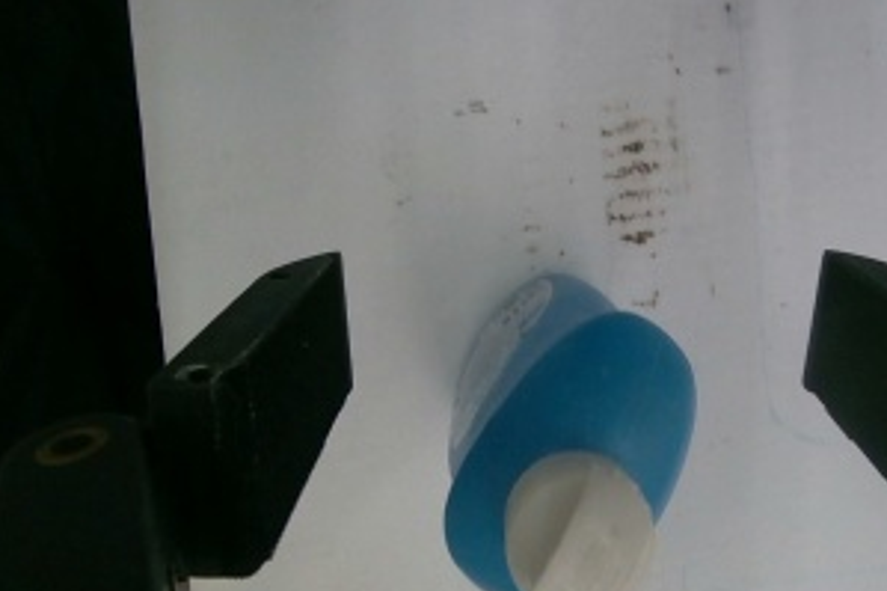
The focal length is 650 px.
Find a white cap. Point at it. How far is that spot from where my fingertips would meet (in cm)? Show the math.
Where the fingertips would meet: pixel (569, 292), depth: about 11.2 cm
White cap: pixel (576, 509), depth: about 13.3 cm
Forward = object depth - fingertip depth = 13.3 - 11.2 = 2.1 cm
Right of the fingertips: about 0.3 cm
Down from the fingertips: about 4.6 cm
Straight-line distance = sqrt(forward^2 + right^2 + down^2) = sqrt(2.1^2 + 0.3^2 + 4.6^2) = 5.1 cm
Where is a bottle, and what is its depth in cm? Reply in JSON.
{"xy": [574, 402], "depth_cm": 16.1}
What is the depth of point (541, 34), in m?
0.320
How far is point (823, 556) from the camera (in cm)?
34.0
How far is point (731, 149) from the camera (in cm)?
32.9
